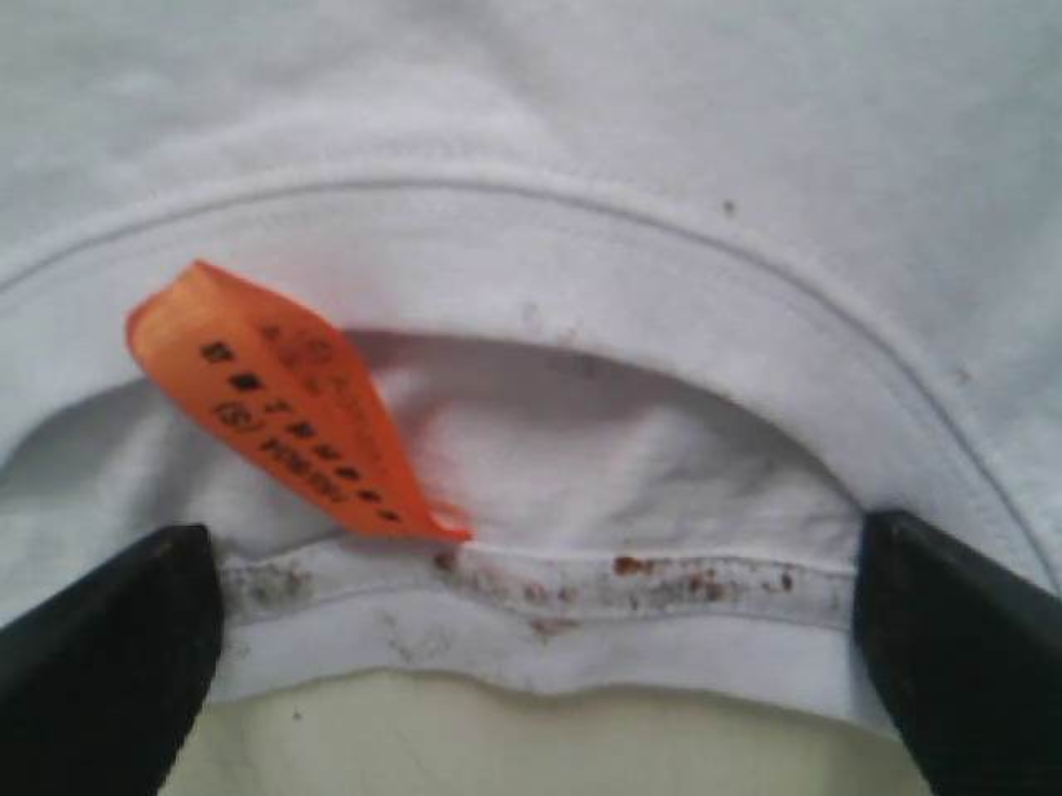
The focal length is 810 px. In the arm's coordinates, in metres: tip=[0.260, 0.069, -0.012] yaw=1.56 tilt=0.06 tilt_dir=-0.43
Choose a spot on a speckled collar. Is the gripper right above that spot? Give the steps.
Speckled collar: pixel (548, 581)
Going straight down, the gripper lands at: (539, 578)
Error right in the picture ≈ 0.001 m
Error up in the picture ≈ 0.000 m
Picture right, in the arm's axes = (cos(yaw), sin(yaw)) = (cos(1.56), sin(1.56)) = (0.011, 1.000)
Picture up, in the arm's axes = (-sin(yaw), cos(yaw)) = (-1.000, 0.011)
Move = error right · picture right + error up · picture up = 0.001 · (0.011, 1.000) + 0.000 · (-1.000, 0.011) = (0.000, 0.001) m
Target = tip + move = (0.260, 0.069) + (0.000, 0.001) = (0.260, 0.070) m
Distance to move = √(0.000² + 0.001²) = 0.001 m
Lined up (within 0.02 m)? 0.001 < 0.02, so yes
